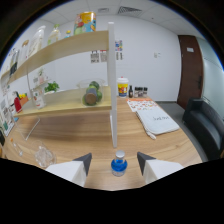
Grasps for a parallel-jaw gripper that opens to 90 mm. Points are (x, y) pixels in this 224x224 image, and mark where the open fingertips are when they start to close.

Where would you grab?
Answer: [[108, 159], [130, 162]]

